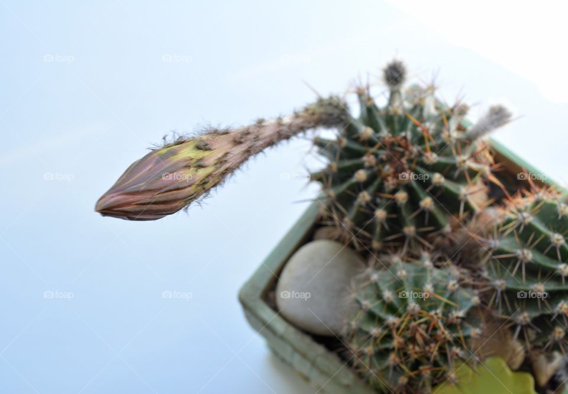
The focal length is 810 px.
If you stretched a string from the green cactus seen at (x=404, y=167) straight to the smooth stone seen at (x=319, y=287), how long would it be? 2.9 inches
Tell me if the smooth stone seen at (x=319, y=287) is wider than 0.69 inches. Yes
Check whether the green cactus seen at (x=404, y=167) measures more than 6 inches from side to side. No
For this image, determine the depth of the smooth stone seen at (x=319, y=287). 15.5 inches
